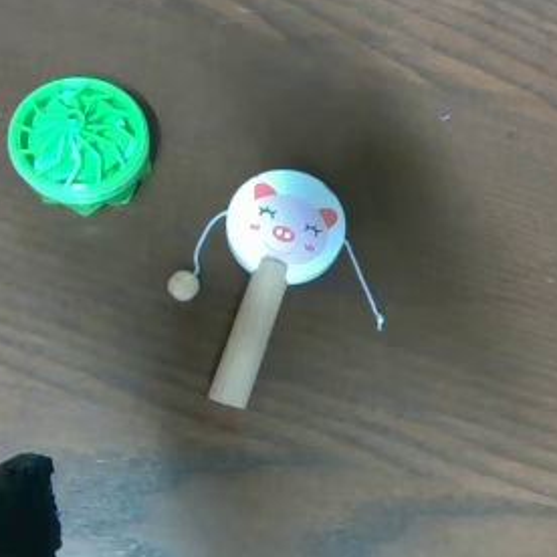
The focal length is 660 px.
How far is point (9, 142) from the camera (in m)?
0.27
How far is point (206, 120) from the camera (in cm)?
29.2
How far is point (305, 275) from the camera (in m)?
0.27
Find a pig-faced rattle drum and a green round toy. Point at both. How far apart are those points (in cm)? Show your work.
Pig-faced rattle drum: at (285, 218), depth ≈ 27.5 cm
Green round toy: at (79, 126), depth ≈ 25.2 cm
Difference in the image plane ≈ 8.4 cm
Depth difference = 27.5 - 25.2 = 2.3 cm
Distance = √(difference in the image plane² + depth difference²) = √(8.4² + 2.3²) = 8.7 cm
